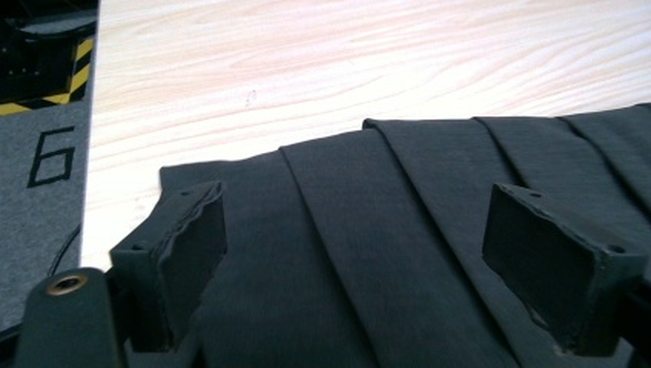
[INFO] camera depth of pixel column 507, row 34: 282 mm
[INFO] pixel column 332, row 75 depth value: 253 mm
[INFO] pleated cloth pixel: column 399, row 253
